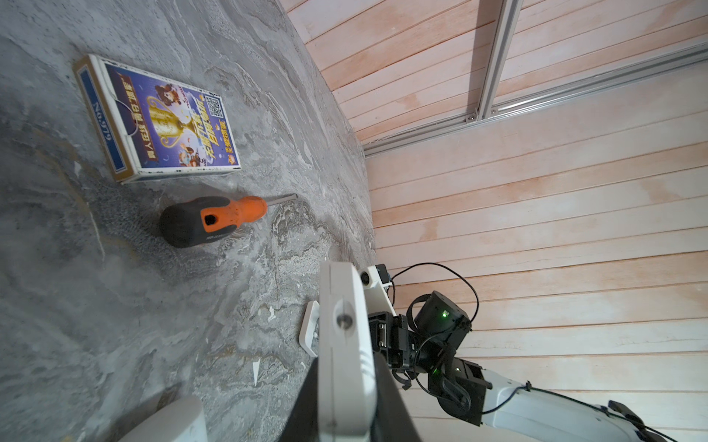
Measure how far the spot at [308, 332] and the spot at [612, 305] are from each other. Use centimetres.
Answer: Roughly 77.7 cm.
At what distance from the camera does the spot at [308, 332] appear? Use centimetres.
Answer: About 30.3 cm.
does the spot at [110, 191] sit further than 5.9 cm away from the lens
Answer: Yes.
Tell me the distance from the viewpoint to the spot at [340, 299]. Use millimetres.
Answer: The depth is 86 mm.
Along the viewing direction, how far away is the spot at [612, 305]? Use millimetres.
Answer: 615 mm from the camera.
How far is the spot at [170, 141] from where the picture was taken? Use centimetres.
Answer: 15.9 cm from the camera.
